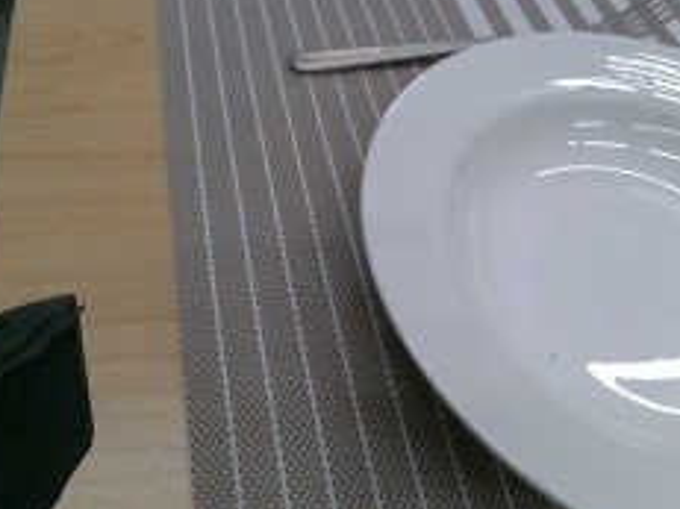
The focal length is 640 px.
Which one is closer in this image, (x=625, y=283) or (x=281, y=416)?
(x=281, y=416)

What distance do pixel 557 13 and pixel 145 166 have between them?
0.232 metres

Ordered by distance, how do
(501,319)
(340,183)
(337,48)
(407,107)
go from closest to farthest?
(501,319) → (407,107) → (340,183) → (337,48)

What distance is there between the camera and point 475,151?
0.231 metres

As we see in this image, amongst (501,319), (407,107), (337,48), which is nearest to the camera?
(501,319)

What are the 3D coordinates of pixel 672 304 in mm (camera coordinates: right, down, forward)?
(116, 18, 220)

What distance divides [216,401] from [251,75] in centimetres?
15.4

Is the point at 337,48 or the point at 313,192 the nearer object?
the point at 313,192

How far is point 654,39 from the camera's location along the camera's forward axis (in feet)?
1.105

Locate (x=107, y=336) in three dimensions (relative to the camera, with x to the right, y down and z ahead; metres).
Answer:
(-0.073, 0.026, 0.199)

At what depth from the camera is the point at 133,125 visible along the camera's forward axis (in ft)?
0.843

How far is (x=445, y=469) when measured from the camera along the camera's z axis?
0.186 metres

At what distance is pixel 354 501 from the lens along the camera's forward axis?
17.7 centimetres

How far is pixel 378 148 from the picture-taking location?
21.2 cm

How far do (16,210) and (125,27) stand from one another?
4.42 inches

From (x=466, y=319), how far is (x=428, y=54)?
161 mm

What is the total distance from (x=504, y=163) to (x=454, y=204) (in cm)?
4.0

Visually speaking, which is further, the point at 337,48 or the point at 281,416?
the point at 337,48

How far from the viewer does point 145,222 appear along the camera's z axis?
229mm

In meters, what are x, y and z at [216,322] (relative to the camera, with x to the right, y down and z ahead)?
(-0.040, 0.022, 0.206)

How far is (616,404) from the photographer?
0.194 m

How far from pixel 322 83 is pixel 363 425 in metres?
0.159

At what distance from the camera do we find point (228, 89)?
0.905 feet
